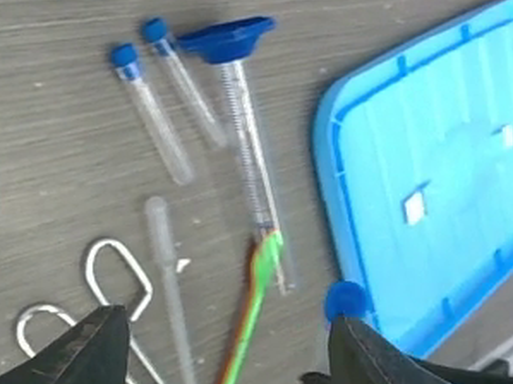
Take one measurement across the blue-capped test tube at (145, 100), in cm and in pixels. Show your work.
Actual size ~ 8.7 cm
Edge pixels: (118, 47), (187, 183)
Size in the image = sqrt((187 - 118)**2 + (183 - 47)**2) = 153 px
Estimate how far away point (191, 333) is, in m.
0.408
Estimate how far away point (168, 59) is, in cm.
37.0
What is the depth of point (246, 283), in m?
0.435
